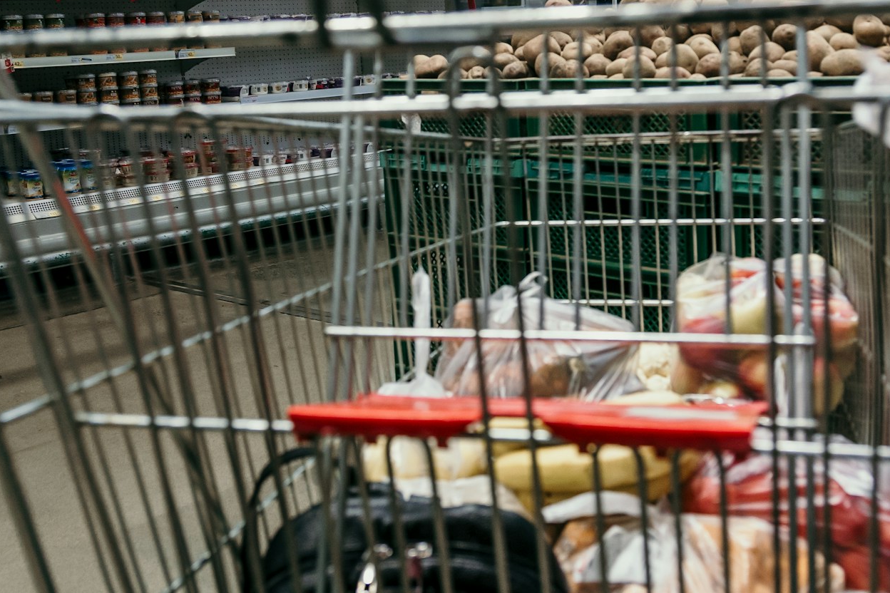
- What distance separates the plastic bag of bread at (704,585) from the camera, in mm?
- 876 millimetres
